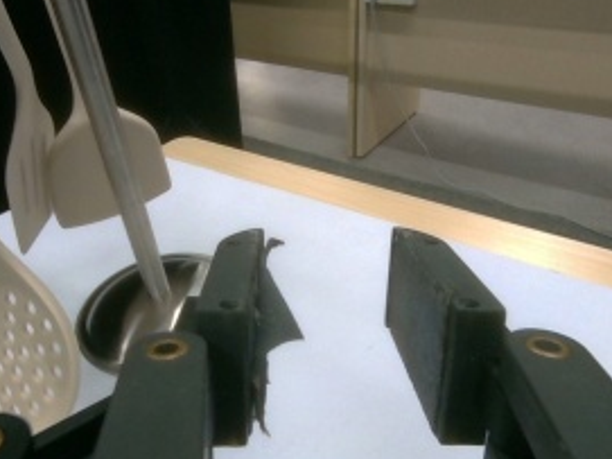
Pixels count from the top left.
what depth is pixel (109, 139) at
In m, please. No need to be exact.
I'd estimate 0.32 metres.

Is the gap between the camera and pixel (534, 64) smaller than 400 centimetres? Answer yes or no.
Yes

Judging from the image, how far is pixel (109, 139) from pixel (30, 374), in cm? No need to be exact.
~15 centimetres

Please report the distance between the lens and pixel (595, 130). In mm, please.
2191 millimetres, roughly.

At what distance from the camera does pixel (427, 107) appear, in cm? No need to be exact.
About 245 centimetres.

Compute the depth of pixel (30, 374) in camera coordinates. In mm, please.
The camera is 253 millimetres from pixel (30, 374).

